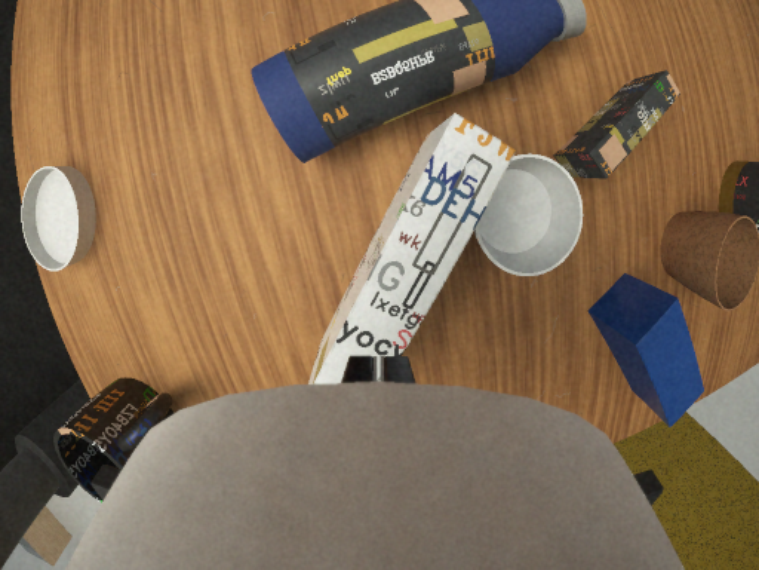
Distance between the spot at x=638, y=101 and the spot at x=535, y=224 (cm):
8.7
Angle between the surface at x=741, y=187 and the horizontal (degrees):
90
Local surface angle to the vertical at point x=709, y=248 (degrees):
2
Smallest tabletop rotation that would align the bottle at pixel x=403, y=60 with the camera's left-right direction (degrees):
26
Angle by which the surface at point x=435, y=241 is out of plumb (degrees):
90
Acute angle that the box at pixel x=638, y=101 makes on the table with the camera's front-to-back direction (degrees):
49
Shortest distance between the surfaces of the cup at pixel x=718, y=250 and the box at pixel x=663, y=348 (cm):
2.5
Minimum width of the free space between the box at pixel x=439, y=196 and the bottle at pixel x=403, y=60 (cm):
1.1
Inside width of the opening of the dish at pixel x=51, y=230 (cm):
6.5
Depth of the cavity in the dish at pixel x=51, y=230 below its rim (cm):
1.3
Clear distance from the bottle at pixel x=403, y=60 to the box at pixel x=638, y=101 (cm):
4.1
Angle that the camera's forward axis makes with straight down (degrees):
17
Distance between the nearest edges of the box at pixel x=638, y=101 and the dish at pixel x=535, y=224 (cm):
1.0
